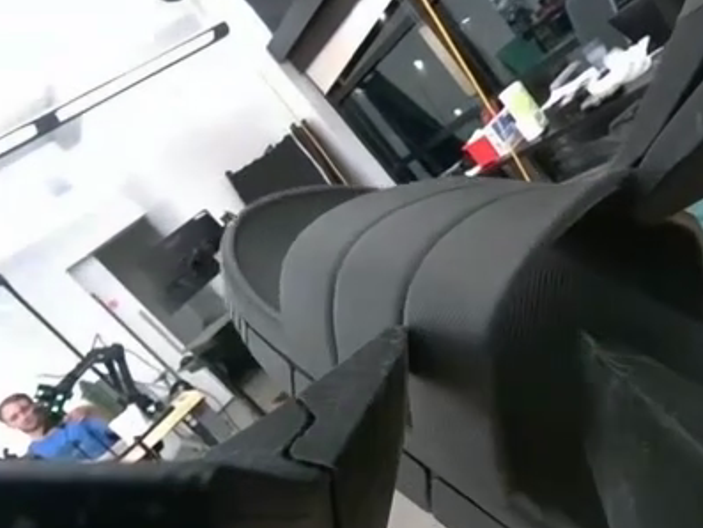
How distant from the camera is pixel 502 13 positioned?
3.830 meters

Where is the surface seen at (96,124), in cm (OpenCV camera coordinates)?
(-180.1, -100.2, 441.9)

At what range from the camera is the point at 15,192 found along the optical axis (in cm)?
410.1

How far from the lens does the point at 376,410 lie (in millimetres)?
75

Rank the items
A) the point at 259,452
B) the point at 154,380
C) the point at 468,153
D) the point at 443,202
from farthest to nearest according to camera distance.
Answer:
the point at 154,380
the point at 468,153
the point at 443,202
the point at 259,452

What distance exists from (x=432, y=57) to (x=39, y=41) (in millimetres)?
2678

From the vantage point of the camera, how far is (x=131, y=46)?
444.2cm

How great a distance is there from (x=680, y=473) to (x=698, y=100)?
0.076 meters

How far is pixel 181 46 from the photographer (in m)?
4.703

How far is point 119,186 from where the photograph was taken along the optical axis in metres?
4.413

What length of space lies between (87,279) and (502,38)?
10.584 feet

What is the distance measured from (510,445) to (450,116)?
4932 millimetres

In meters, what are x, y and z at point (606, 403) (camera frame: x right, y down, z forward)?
(0.039, 0.021, 0.082)

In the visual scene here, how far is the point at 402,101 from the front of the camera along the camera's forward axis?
507.4 centimetres

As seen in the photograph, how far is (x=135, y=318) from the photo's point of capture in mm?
3999

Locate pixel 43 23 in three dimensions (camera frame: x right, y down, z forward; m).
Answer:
(-1.828, -1.448, 3.735)

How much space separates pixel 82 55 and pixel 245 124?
125.3 centimetres

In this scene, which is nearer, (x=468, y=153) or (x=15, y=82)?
(x=468, y=153)

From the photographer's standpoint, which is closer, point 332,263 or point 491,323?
point 491,323

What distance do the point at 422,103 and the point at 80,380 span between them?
3299mm

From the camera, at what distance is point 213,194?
474.0 cm

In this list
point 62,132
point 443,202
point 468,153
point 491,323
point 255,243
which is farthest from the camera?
point 62,132

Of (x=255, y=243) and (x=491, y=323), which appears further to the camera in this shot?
(x=255, y=243)
